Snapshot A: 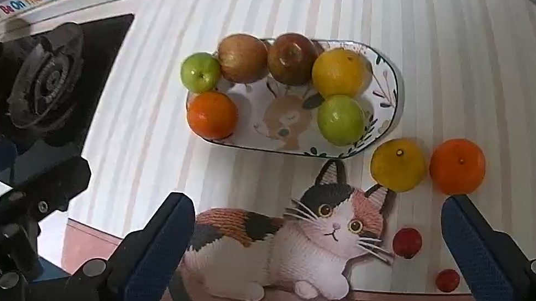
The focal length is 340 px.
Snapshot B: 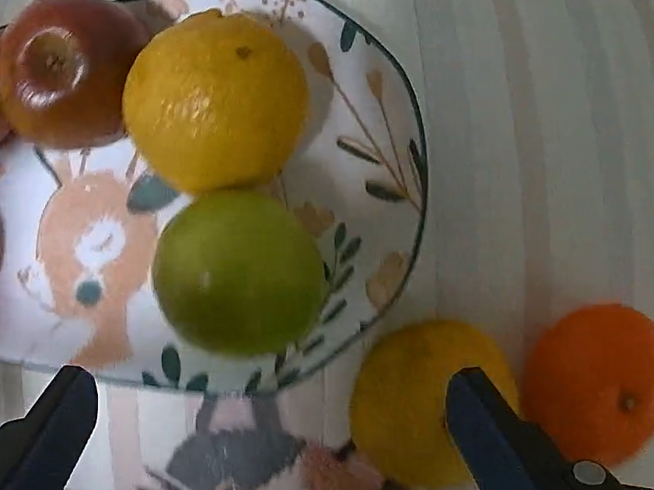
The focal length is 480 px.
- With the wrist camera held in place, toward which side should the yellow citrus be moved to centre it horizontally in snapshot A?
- left
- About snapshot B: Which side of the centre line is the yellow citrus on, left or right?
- left
